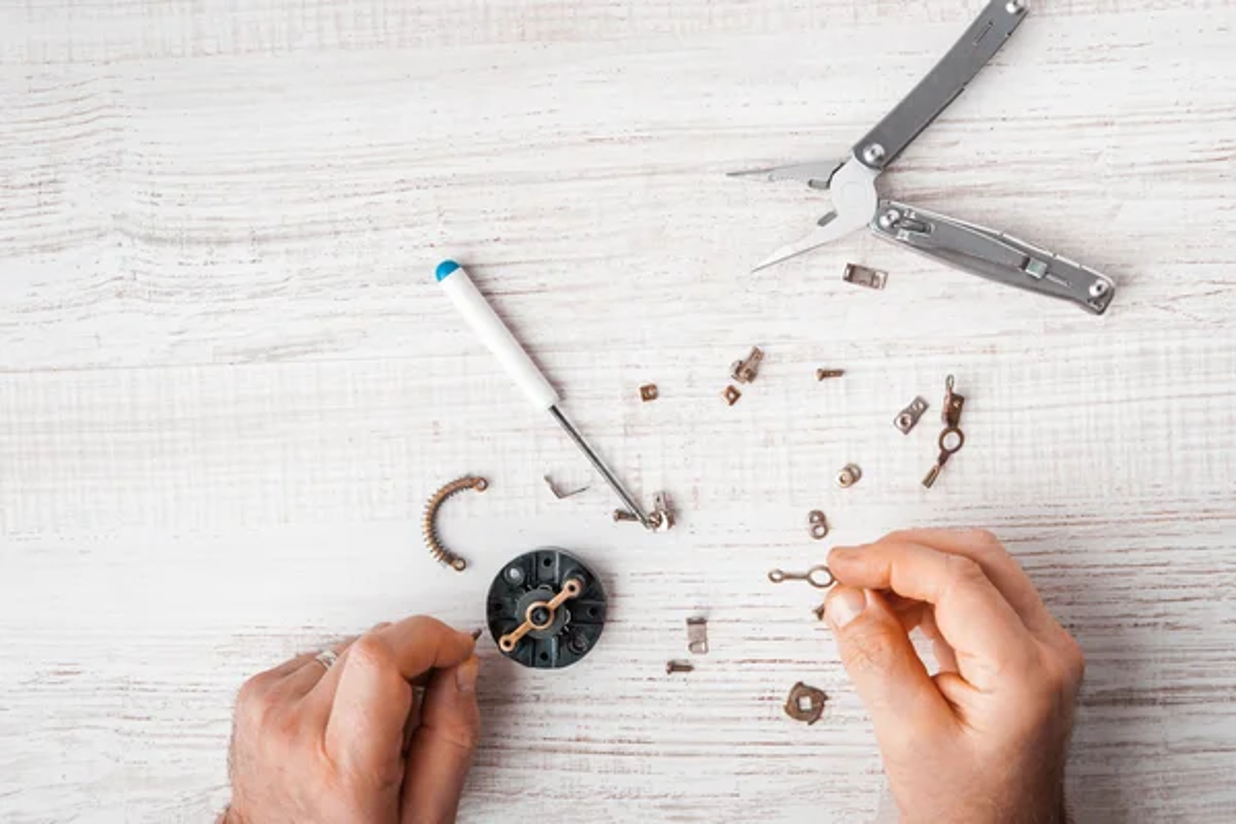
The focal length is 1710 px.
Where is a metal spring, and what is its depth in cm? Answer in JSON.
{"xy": [433, 516], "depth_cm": 69.5}
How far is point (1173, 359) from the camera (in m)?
0.681
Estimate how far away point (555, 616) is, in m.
0.679
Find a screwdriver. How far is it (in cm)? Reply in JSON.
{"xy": [522, 369], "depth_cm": 68.1}
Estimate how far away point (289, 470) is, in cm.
70.0
